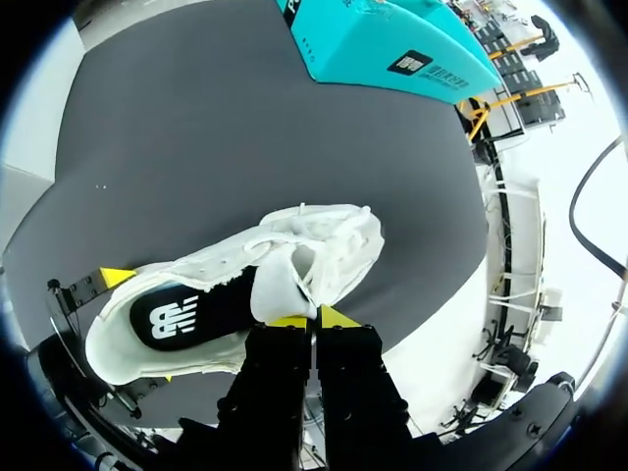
Query: Tell me if the surface at [287, 203] is beyond 30 cm from the camera.
Result: no
Query: Tell me if the surface at [351, 85] is beyond 10 cm from the camera.
Result: yes
Query: Tell me if the surface at [170, 165] is beyond 40 cm from the camera.
Result: no
Query: Tell me if the surface at [214, 335] is beyond 30 cm from the camera.
Result: no
Query: Tell me if the surface at [493, 243] is beyond 90 cm from the camera.
Result: yes
Query: Tell me if the surface at [303, 198] is beyond 30 cm from the camera.
Result: no
Query: What's the distance to the surface at [147, 226] from the camera position?
Result: Estimated at 16.5 cm.
